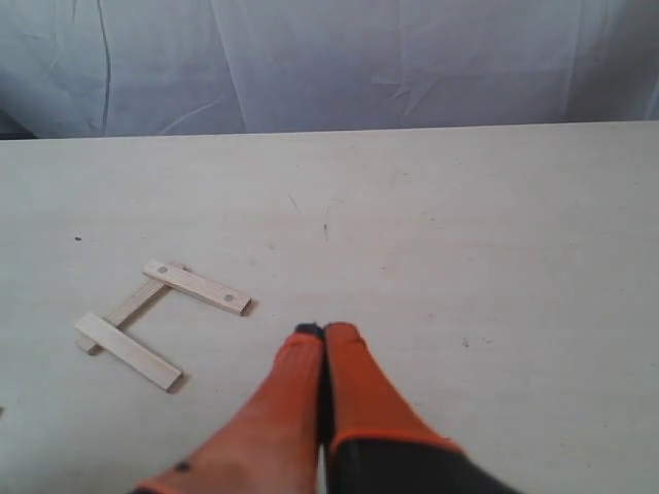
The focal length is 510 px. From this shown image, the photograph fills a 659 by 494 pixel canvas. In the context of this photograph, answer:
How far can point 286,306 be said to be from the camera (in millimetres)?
454

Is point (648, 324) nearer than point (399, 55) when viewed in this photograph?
Yes

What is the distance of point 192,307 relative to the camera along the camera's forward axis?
1.519 feet

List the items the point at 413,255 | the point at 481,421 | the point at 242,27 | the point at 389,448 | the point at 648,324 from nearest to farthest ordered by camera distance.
the point at 389,448 → the point at 481,421 → the point at 648,324 → the point at 413,255 → the point at 242,27

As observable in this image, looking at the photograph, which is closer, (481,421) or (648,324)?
(481,421)

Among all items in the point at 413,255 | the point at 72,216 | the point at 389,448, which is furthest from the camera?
the point at 72,216

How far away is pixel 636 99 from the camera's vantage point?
69.7 cm

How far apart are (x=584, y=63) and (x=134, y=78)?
639 mm

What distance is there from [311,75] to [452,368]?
19.25 inches

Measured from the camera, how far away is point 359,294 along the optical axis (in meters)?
0.46

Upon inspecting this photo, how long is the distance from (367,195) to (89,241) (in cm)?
30.1

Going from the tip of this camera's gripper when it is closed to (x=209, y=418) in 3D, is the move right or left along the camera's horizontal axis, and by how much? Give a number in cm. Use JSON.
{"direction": "left", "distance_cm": 8.9}

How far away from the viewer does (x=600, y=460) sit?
1.109 feet

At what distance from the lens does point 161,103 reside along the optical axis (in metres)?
0.81

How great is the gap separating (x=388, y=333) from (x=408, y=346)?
0.064 ft

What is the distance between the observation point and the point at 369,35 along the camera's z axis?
683 millimetres

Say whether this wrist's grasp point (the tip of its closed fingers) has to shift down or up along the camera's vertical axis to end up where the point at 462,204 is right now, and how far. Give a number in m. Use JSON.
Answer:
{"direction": "up", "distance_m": 0.055}

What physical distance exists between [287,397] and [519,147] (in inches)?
22.61

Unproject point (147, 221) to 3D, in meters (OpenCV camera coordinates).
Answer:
(-0.197, -0.005, 0.556)

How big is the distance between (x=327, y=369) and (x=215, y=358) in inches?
13.70

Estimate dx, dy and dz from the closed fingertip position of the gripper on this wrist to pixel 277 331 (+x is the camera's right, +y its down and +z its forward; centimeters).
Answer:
(-4.3, 5.9, 31.5)

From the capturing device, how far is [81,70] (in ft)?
2.56

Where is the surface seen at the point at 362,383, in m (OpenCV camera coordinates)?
(0.006, 0.027, 0.088)

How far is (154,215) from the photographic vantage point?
0.56 meters

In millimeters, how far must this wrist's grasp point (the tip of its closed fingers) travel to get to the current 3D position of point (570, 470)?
296

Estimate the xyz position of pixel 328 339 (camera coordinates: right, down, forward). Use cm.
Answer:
(0.0, 2.4, 10.6)

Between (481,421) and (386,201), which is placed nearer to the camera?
(481,421)
